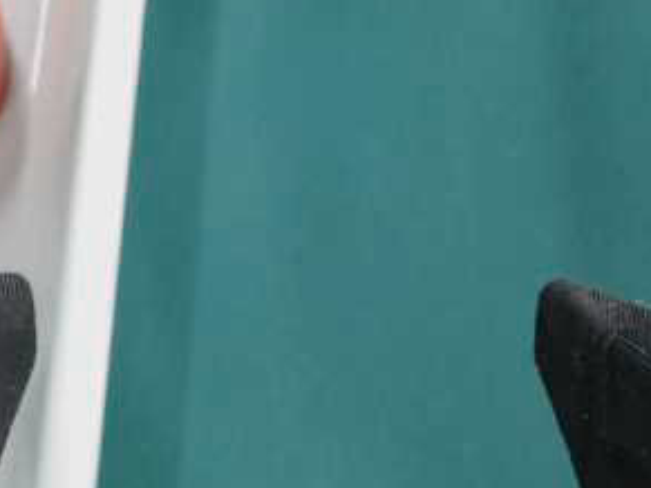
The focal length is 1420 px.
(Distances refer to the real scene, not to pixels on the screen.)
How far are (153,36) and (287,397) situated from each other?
94 millimetres

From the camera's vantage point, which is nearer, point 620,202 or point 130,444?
point 130,444

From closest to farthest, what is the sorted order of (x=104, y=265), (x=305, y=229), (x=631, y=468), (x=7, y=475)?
(x=631, y=468)
(x=104, y=265)
(x=7, y=475)
(x=305, y=229)

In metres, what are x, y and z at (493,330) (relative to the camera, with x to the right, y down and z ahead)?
(0.036, 0.019, 0.309)

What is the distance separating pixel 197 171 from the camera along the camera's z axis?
32.0cm

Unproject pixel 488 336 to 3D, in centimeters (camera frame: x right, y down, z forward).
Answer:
(3.5, 2.0, 30.8)

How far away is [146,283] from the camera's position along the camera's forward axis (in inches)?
12.11

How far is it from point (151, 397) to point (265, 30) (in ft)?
0.310

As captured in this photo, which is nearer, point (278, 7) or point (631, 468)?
point (631, 468)

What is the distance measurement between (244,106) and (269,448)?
8.2 centimetres

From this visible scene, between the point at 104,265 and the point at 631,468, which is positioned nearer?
the point at 631,468

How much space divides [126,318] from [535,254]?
91mm

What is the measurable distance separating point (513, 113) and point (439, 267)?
0.143 feet

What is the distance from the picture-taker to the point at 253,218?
1.036 ft

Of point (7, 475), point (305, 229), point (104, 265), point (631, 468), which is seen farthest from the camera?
point (305, 229)

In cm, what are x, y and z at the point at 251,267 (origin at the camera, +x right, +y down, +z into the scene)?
(-1.6, 0.5, 31.1)

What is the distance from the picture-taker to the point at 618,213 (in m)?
0.323

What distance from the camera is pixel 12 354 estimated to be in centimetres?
15.4

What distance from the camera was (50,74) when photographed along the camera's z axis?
0.325 m

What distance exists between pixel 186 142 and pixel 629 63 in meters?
0.106

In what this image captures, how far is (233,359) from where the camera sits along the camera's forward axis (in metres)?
0.302

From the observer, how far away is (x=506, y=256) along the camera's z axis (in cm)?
31.7

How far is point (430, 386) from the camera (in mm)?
302
